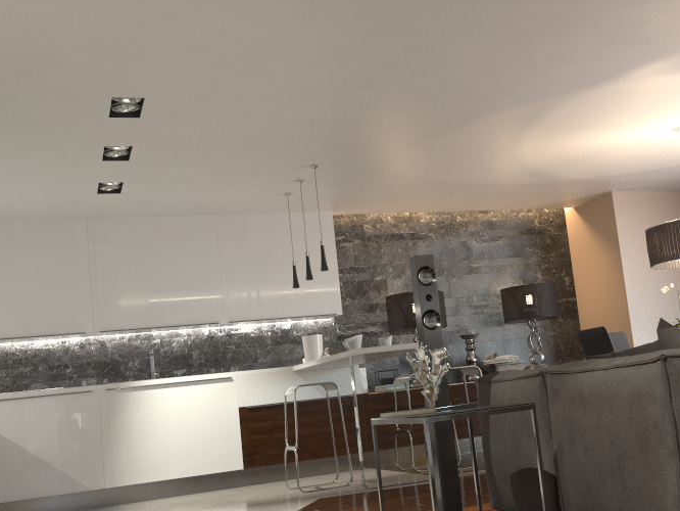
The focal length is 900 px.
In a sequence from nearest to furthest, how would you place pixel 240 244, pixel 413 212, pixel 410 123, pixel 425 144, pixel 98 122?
pixel 98 122 → pixel 410 123 → pixel 425 144 → pixel 240 244 → pixel 413 212

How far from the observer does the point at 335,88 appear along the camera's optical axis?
545cm

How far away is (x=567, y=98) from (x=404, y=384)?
13.5 feet

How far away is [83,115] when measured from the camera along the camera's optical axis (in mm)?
5587

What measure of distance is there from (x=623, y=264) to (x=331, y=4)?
581cm

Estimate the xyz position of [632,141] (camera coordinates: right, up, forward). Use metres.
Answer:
(2.43, 0.95, 7.29)

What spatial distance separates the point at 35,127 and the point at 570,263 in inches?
247

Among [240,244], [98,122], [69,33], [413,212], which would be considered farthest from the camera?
[413,212]

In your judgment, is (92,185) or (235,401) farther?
(235,401)

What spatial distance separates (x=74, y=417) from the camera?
25.0 ft

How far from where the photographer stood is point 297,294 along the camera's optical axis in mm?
8710

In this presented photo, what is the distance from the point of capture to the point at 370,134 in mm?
6458

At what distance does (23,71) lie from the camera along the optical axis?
4830mm

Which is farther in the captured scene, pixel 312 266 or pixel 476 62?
pixel 312 266

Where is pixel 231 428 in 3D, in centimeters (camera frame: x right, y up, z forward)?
(-94, -151, 796)

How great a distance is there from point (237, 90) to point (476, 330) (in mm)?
5003

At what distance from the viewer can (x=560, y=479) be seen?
3.36 m

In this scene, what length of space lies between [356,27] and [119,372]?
4.92 meters

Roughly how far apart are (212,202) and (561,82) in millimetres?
3606

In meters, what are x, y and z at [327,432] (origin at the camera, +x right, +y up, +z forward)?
(-0.11, -1.61, 8.19)

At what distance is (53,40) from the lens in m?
4.48

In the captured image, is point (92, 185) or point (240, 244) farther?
point (240, 244)

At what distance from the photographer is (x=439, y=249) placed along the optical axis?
9604mm
